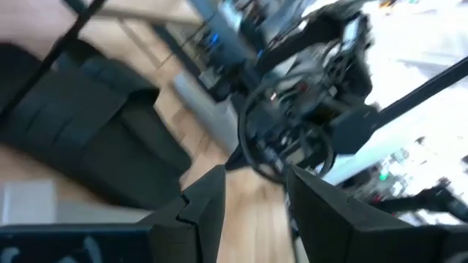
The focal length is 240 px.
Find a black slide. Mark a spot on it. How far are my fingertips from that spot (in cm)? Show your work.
Where the fingertips would meet: at (258, 175), depth ≈ 11.0 cm
Black slide: at (85, 123), depth ≈ 21.8 cm
Forward = object depth - fingertip depth = 21.8 - 11.0 = 10.8 cm
Right of the fingertips ≈ -15.0 cm
Down from the fingertips ≈ -2.8 cm
Straight-line distance = √(forward² + right² + down²) = √(10.8² + (-15.0)² + (-2.8)²) = 18.7 cm
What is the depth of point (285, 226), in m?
0.470
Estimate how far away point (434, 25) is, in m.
2.929
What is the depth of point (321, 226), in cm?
7.2
